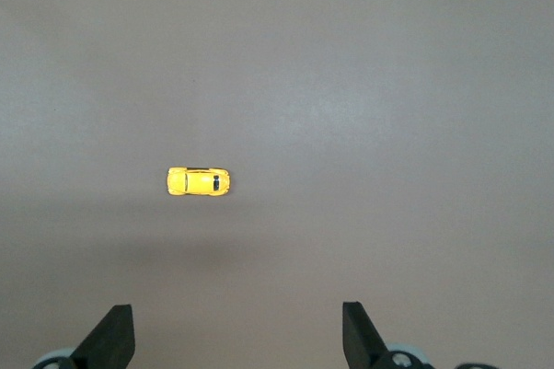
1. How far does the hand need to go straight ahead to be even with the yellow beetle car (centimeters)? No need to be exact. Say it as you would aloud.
forty-two centimetres
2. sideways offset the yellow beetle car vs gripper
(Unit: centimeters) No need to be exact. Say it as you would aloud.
eleven centimetres to the left
